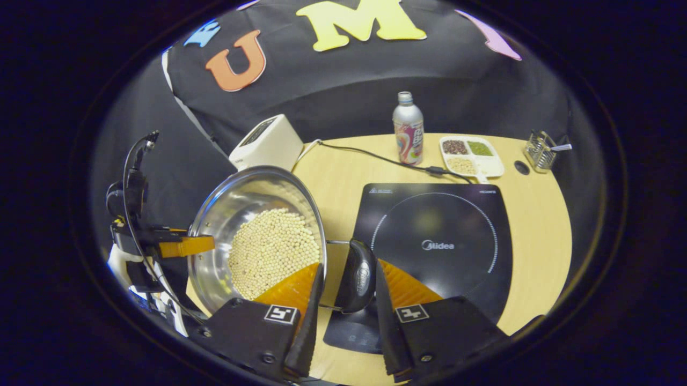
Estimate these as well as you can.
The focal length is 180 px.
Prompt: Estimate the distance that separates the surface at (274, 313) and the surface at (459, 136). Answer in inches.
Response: It's about 22.8 in.

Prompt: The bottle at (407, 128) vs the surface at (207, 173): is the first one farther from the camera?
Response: No.

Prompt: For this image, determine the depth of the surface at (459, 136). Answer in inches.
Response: Approximately 16.1 in.

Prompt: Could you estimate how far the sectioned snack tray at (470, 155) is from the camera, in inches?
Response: Estimated at 13.8 in.

